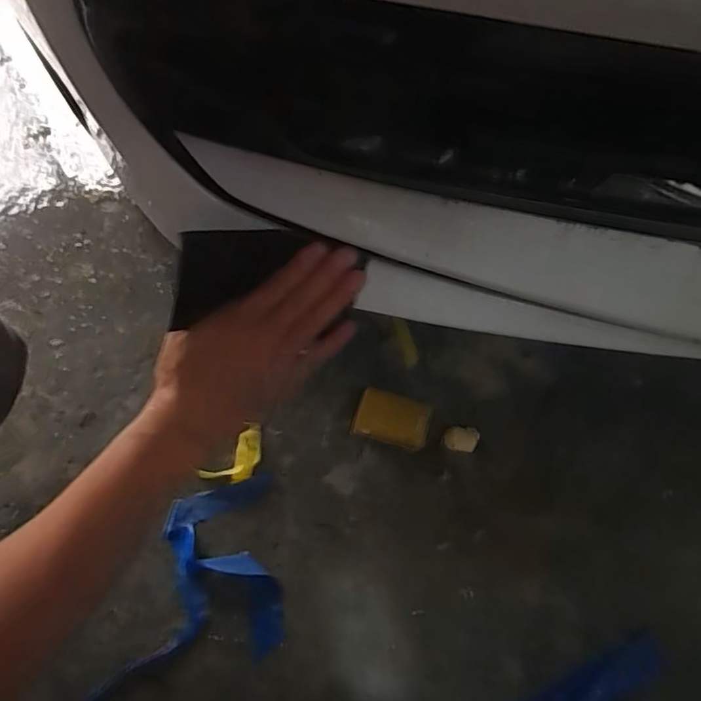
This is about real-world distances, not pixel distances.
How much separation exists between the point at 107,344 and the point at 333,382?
281 mm

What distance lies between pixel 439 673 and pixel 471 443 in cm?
21.1

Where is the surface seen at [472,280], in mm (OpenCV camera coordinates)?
(80, -46, 329)

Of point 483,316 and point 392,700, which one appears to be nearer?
point 483,316

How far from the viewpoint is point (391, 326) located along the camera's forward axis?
620mm

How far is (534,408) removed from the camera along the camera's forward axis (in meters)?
0.558

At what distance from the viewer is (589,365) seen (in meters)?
0.590

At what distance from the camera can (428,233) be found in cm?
32.2

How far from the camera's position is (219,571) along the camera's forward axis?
1.533 feet

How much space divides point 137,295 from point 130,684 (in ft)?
1.393

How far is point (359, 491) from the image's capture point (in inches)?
20.35

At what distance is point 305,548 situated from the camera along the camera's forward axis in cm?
49.0

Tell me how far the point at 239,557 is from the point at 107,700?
157 mm

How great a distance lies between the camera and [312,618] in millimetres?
463

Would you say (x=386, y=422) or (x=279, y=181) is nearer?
(x=279, y=181)

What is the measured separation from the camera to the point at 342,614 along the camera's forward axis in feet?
1.519

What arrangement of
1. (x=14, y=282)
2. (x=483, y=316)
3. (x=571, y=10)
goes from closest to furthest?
(x=571, y=10) → (x=483, y=316) → (x=14, y=282)

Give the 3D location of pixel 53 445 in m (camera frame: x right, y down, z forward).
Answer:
(-0.326, 0.105, 0.554)

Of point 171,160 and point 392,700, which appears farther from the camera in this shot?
point 392,700

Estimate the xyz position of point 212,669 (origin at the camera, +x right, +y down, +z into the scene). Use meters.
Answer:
(-0.122, 0.283, 0.448)

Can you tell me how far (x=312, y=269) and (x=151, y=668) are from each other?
383mm

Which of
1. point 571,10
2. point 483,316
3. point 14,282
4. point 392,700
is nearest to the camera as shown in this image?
point 571,10

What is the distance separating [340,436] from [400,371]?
0.105 meters
